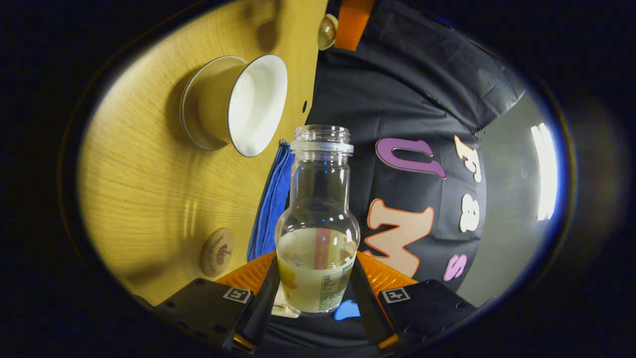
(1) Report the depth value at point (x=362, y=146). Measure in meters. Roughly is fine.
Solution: Roughly 0.66 meters from the viewpoint.
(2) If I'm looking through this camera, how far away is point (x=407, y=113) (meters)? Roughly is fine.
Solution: 0.74 meters or so.
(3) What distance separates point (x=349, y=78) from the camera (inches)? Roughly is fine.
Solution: About 29 inches.
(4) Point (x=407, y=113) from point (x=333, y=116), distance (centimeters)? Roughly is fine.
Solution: 45 centimeters
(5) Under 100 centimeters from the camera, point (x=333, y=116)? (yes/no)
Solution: yes
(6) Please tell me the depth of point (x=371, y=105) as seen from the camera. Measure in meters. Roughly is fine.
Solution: The camera is 0.74 meters from point (x=371, y=105).
